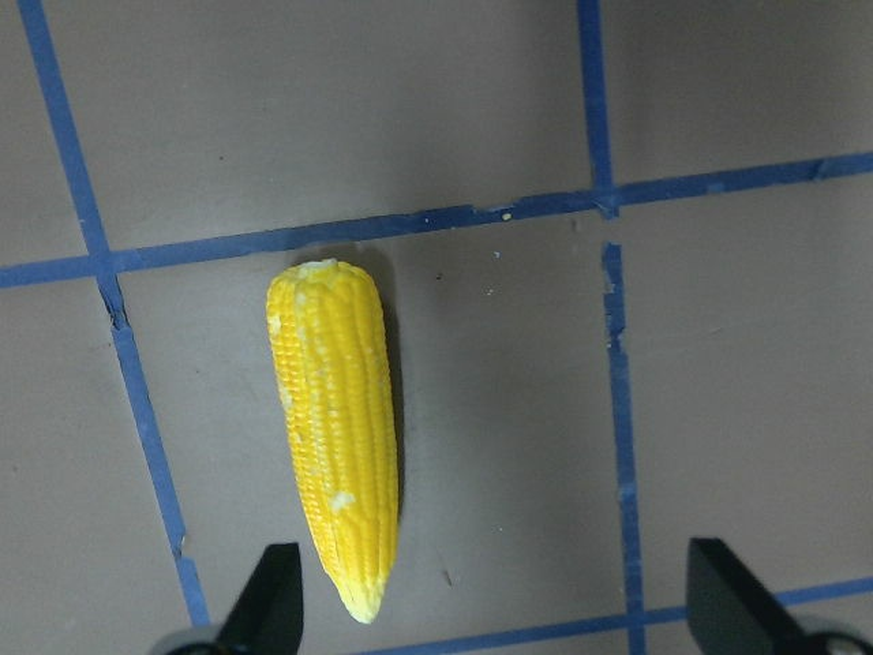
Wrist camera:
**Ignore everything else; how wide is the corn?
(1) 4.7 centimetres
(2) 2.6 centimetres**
(1) 4.7 centimetres

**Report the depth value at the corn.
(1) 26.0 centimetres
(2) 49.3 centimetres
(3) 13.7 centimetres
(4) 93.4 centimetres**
(1) 26.0 centimetres

